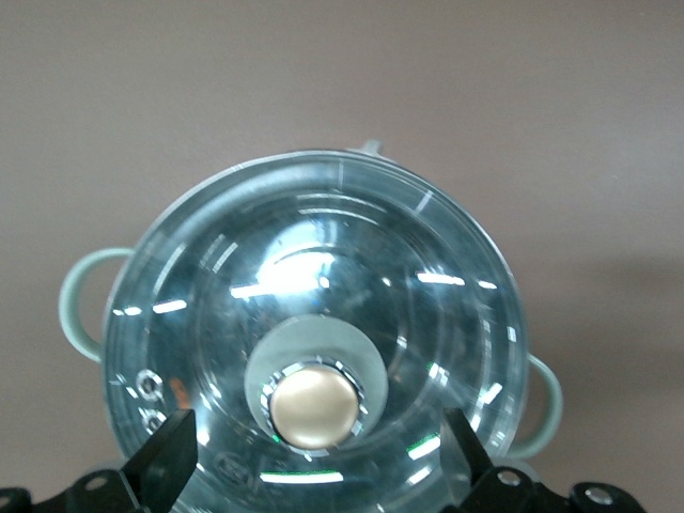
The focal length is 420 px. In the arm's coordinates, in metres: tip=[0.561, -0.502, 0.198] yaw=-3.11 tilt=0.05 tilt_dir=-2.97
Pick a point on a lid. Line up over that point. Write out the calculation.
Lid: at (316, 344)
Spot straight below the gripper: (320, 399)
Offset right in the picture ≈ -0.001 m
Offset up in the picture ≈ 0.019 m
Picture right, in the arm's axes = (cos(yaw), sin(yaw)) = (cos(-3.11), sin(-3.11)) = (-1.000, -0.032)
Picture up, in the arm's axes = (-sin(yaw), cos(yaw)) = (0.032, -1.000)
Move = offset right × picture right + offset up × picture up = -0.001 × (-1.000, -0.032) + 0.019 × (0.032, -1.000) = (0.002, -0.019) m
Goal = tip + move = (0.561, -0.502) + (0.002, -0.019) = (0.563, -0.521) m
Distance to move = √(0.002² + (-0.019)²) = 0.019 m
Lined up before moving (within 0.02 m)? 0.019 < 0.02, so yes
